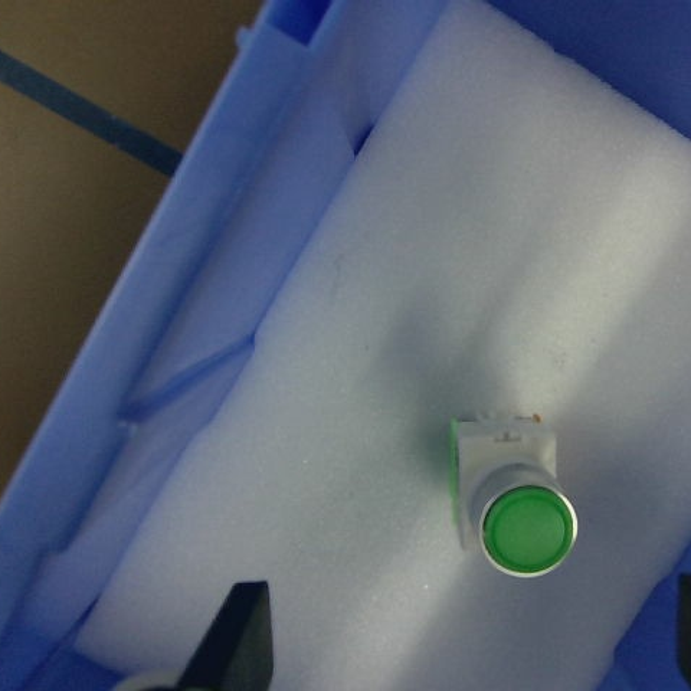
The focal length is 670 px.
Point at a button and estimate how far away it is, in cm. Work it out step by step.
Pixel: (513, 508)
Opposite edges: (482, 531), (575, 531)
Size in the image = 575 - 482 = 93 px
Real size ≈ 2.8 cm
Depth = focal length × real size / size in the image = 670 × 2.8 / 93 = 20.2 cm
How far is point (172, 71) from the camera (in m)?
0.238
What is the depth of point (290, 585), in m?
0.270
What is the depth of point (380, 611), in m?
0.273
